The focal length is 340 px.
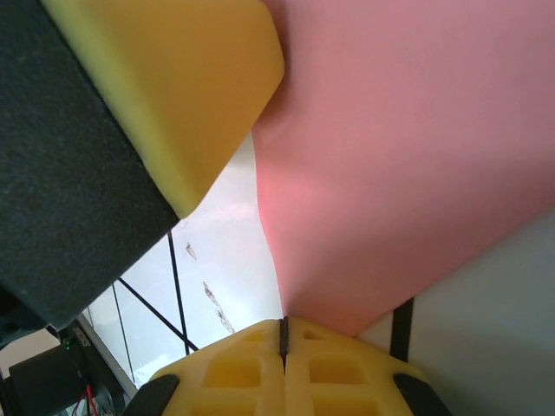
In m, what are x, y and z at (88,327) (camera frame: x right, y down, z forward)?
(-0.194, 0.119, 0.349)

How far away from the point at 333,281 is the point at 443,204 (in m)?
0.03

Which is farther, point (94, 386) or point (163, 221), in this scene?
point (94, 386)

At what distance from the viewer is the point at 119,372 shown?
0.961 feet

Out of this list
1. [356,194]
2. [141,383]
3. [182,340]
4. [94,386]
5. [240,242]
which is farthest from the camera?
[94,386]

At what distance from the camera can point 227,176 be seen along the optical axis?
10.0 cm

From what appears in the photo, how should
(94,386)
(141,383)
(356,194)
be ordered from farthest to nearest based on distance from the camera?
(94,386) > (141,383) > (356,194)

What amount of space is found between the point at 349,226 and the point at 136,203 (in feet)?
0.14

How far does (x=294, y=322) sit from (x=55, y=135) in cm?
6.4

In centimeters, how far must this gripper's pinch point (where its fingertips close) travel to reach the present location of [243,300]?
2.3

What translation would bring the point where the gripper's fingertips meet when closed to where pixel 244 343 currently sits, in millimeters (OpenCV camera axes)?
(-9, -5, -18)

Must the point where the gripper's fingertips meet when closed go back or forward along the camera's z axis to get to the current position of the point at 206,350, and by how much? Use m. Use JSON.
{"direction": "back", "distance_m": 0.021}

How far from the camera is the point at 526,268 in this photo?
50 mm

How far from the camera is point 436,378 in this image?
66 millimetres

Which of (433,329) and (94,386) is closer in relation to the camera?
(433,329)

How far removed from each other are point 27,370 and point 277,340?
373mm

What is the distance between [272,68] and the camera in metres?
0.07

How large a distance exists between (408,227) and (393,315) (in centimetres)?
2.0

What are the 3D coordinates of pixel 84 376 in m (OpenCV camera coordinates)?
(-0.195, 0.167, 0.342)

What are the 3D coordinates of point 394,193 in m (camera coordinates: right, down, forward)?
(0.022, -0.003, 0.063)

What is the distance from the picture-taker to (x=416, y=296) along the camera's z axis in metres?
0.07

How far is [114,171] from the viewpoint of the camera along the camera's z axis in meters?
0.05

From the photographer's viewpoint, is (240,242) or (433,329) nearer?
(433,329)

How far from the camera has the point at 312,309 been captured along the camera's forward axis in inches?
3.47

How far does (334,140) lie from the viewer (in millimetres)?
70

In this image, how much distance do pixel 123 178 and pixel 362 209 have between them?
0.145 feet

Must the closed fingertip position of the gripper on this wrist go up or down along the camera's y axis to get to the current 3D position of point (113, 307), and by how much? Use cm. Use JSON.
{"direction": "down", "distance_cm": 3.5}
